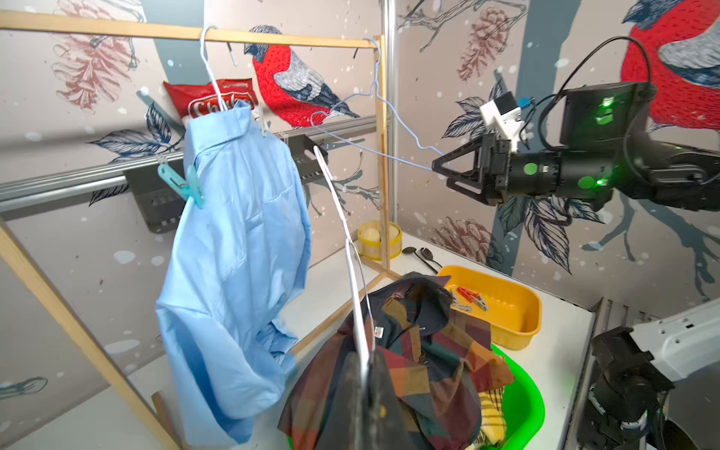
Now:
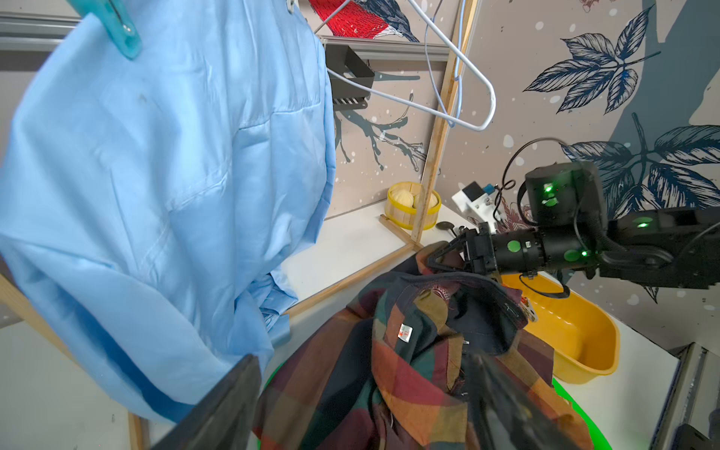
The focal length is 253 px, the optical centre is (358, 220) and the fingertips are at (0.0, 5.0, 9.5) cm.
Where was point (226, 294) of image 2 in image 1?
[249, 335]
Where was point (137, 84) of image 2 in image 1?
[205, 219]
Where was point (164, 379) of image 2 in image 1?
[226, 389]
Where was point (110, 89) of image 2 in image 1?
[197, 227]
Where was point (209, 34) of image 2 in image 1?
[230, 178]
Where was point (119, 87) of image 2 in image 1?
[199, 224]
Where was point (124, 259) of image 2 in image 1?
[210, 310]
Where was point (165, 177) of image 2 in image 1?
[218, 262]
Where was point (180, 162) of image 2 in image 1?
[223, 252]
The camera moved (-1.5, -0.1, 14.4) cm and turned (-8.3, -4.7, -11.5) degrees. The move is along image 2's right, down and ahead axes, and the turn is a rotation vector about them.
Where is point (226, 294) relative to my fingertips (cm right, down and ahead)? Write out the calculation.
Same point in image 1: (249, 335)
Lens distortion: small
With the camera's turn undone = (249, 335) rotated by (8.3, 4.7, 11.5) degrees = (262, 271)
Disparity in x = 262 − 226 = 36 px
Pixels from centre = 262 − 358 = -96 px
Depth = (focal length × move right − pixels from centre × move ahead) ÷ disparity = (253 × (-1.5) − (-96) × 14.4) ÷ 36 = (-379.5 − (-1382.4)) ÷ 36 = 1002.9 ÷ 36 = 27.9 cm
Right of the camera ≈ -14.6 cm
Down from the camera ≈ 7.6 cm
Offset = (right, down, depth) − fingertips = (-14.6, 7.6, 27.9) − (0.0, 5.0, 9.5) = (-14.6, 2.6, 18.4) cm
Would the fingertips close on that exact spot? no
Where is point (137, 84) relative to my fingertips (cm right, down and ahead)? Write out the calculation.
Same point in image 1: (205, 219)
Lens distortion: small
With the camera's turn undone = (205, 219) rotated by (8.3, 4.7, 11.5) degrees = (236, 155)
Disparity in x = 236 − 137 = 99 px
Pixels from centre = 236 − 358 = -122 px
Depth = (focal length × move right − pixels from centre × move ahead) ÷ disparity = (253 × (-1.5) − (-122) × 14.4) ÷ 99 = (-379.5 − (-1756.8)) ÷ 99 = 1377.3 ÷ 99 = 13.9 cm
Right of the camera ≈ -12.2 cm
Down from the camera ≈ -7.0 cm
Offset = (right, down, depth) − fingertips = (-12.2, -7.0, 13.9) − (0.0, 5.0, 9.5) = (-12.2, -12.0, 4.4) cm
Would the fingertips close on that exact spot? no
